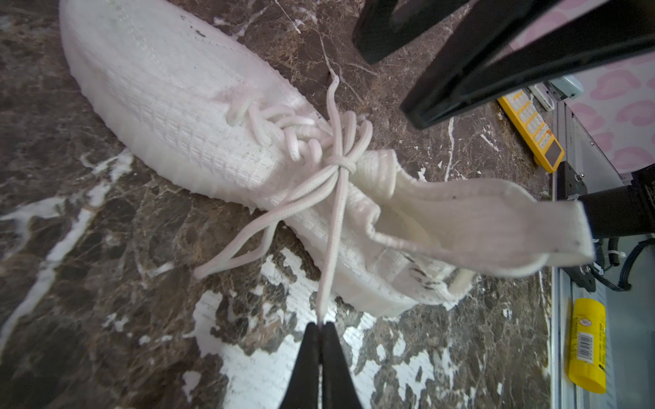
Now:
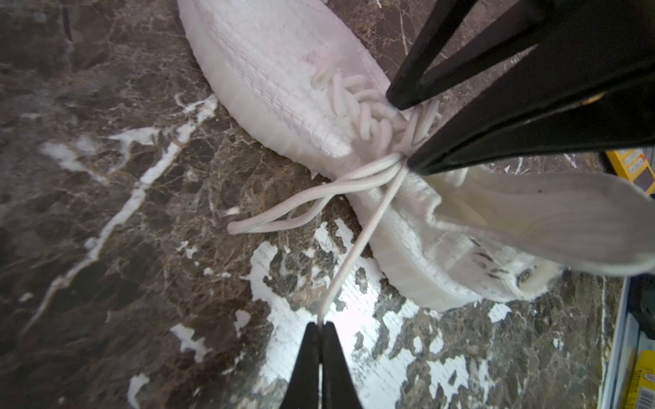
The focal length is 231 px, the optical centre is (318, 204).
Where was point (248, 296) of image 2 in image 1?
[195, 354]
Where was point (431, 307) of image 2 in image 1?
[385, 315]
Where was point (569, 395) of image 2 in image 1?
[523, 357]
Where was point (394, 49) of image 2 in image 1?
[318, 71]
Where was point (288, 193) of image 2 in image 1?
[226, 234]
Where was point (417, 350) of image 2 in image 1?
[381, 358]
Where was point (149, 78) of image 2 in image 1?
[46, 143]
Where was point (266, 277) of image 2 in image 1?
[213, 328]
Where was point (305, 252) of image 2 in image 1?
[253, 290]
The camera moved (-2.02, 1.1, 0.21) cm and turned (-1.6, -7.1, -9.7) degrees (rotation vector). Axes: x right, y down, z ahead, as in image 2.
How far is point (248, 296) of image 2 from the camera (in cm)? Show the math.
Match in image 1: (195, 354)
Lens distortion: small, but non-square pixels can throw off triangulation
Depth by eye ≈ 12.2 cm
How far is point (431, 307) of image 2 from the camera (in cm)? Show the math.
Match in image 1: (385, 315)
Lens distortion: small, but non-square pixels can throw off triangulation
Depth by eye ≈ 13.7 cm
